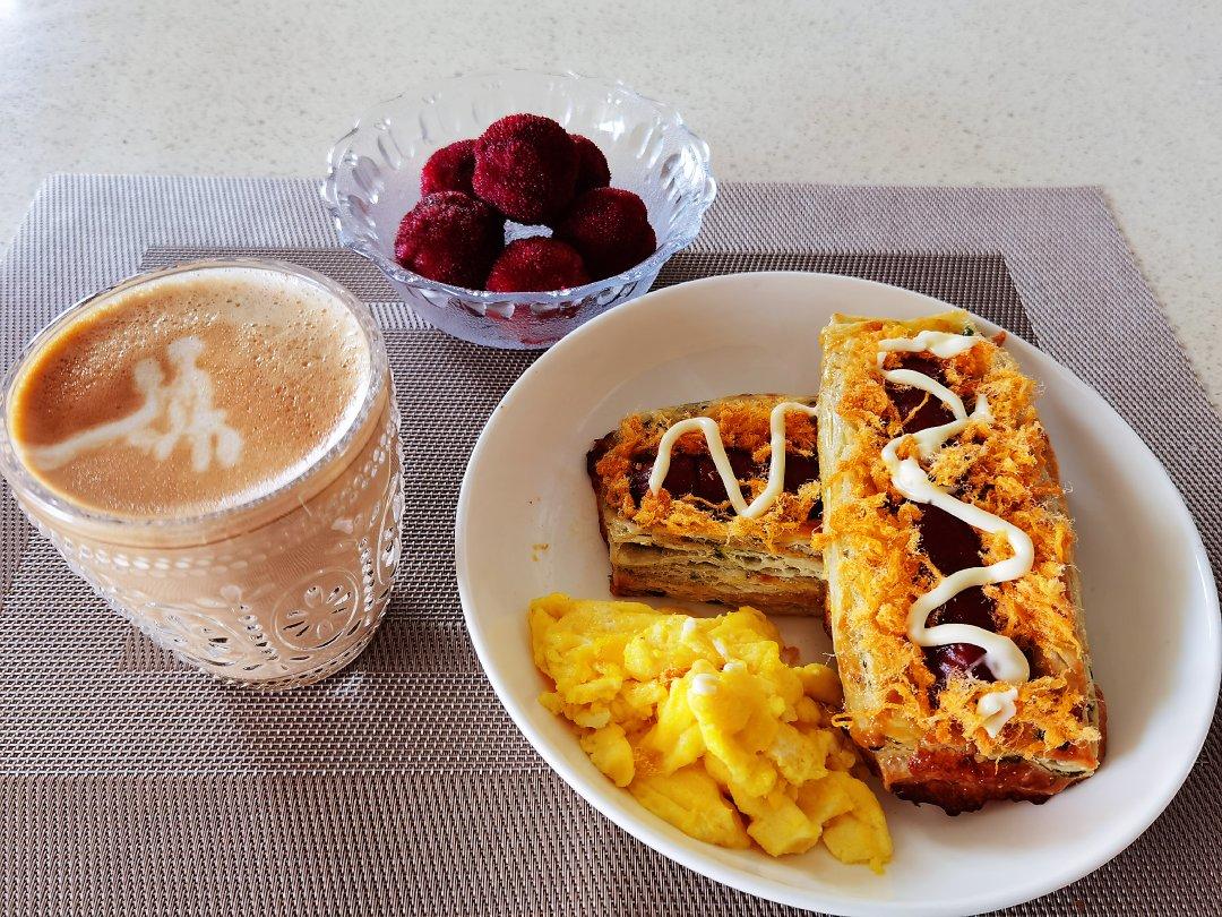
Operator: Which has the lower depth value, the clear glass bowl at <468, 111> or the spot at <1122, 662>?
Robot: spot at <1122, 662>
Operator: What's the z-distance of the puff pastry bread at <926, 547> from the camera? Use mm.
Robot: 357
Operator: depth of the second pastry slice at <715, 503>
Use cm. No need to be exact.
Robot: 38
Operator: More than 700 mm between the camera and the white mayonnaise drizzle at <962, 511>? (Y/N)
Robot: N
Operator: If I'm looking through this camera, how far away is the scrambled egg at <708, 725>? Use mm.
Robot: 331
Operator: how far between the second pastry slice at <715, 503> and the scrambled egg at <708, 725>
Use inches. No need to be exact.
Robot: 3
